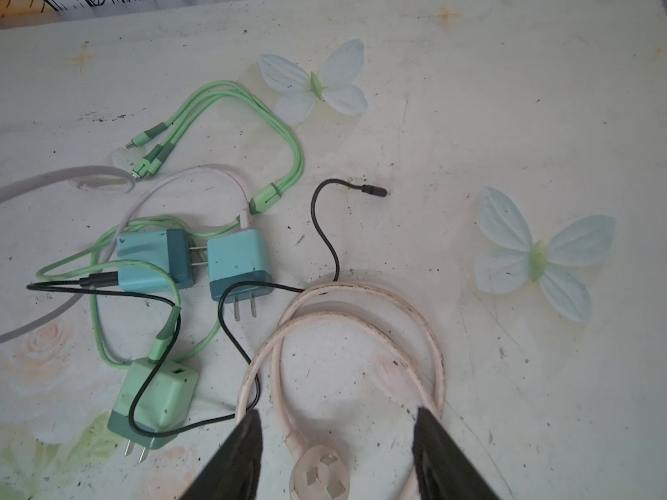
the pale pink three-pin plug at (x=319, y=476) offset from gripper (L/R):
Left: 0.9 cm.
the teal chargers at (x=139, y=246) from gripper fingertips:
20.0 cm.
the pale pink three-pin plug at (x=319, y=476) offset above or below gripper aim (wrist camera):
Down: 9.5 cm.
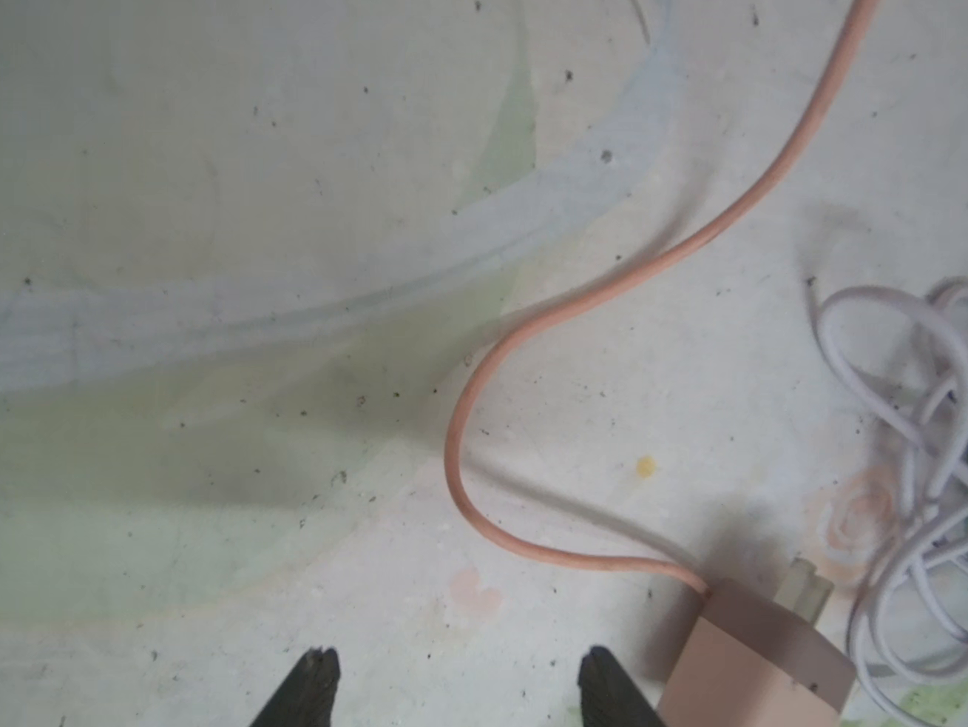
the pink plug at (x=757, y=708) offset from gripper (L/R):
Right: 7.9 cm.
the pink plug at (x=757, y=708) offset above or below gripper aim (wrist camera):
Down: 3.8 cm.
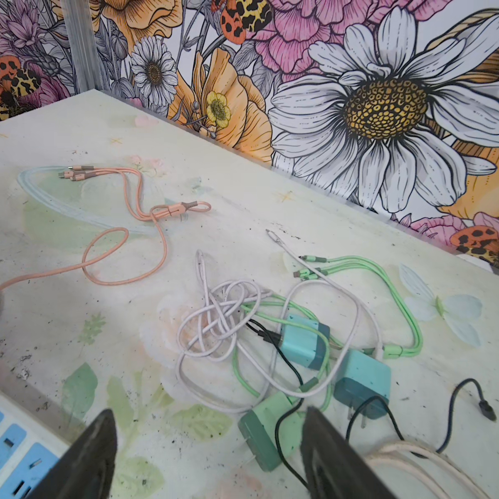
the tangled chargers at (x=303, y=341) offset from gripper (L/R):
Right: 9.7 cm.
